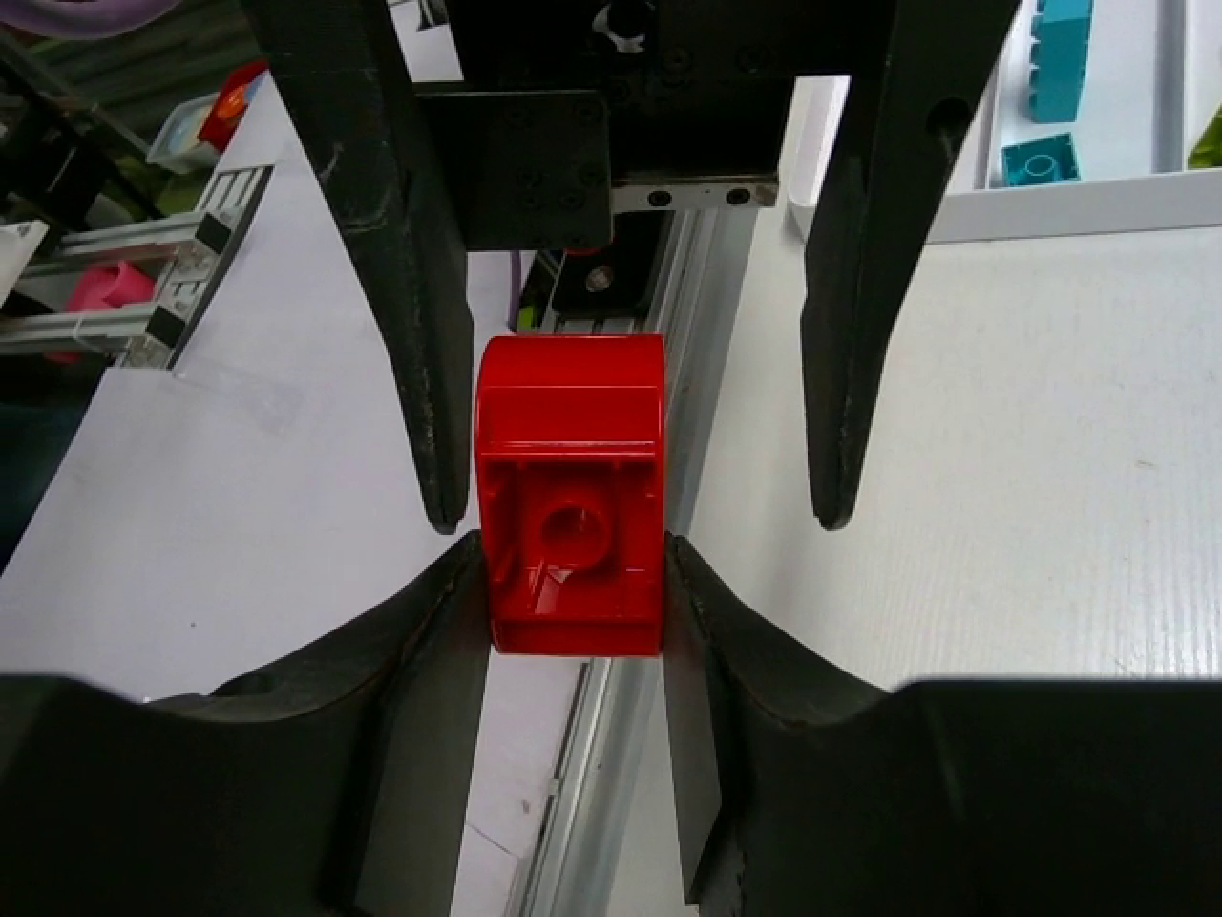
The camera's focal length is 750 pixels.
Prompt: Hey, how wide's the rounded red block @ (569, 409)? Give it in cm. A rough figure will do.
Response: around 3 cm

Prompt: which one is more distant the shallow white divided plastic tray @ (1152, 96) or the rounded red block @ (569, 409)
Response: the shallow white divided plastic tray

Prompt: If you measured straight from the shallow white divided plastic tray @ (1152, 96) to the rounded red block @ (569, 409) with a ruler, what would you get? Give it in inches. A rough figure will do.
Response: around 17 in

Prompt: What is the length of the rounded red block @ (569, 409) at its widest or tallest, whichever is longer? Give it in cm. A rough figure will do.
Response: around 6 cm

